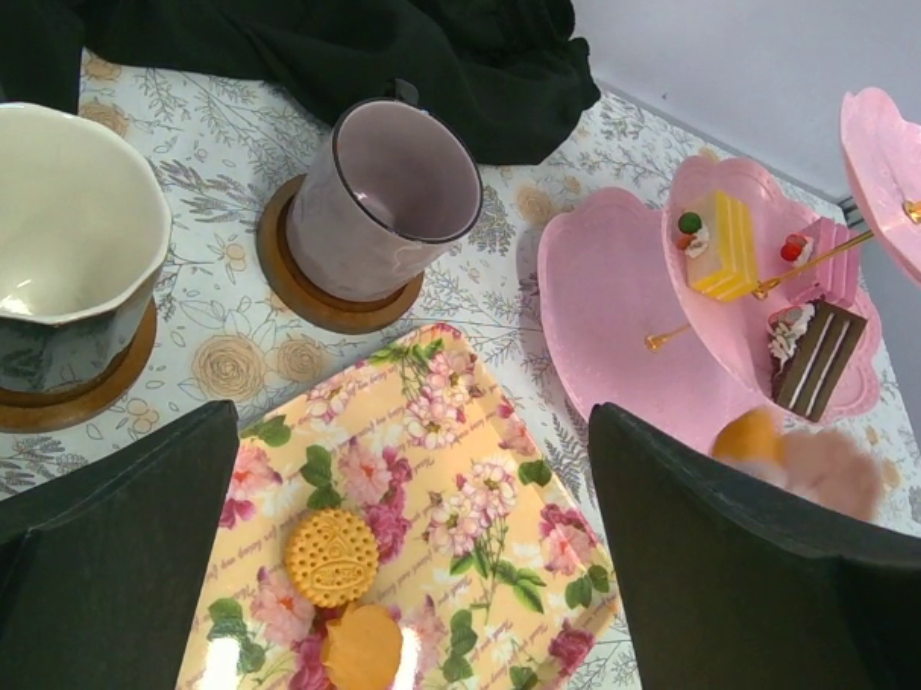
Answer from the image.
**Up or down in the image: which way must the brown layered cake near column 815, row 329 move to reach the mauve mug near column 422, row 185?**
up

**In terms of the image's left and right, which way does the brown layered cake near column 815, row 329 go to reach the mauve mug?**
left

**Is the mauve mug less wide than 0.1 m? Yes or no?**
yes

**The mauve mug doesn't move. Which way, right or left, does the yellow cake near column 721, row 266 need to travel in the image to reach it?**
left

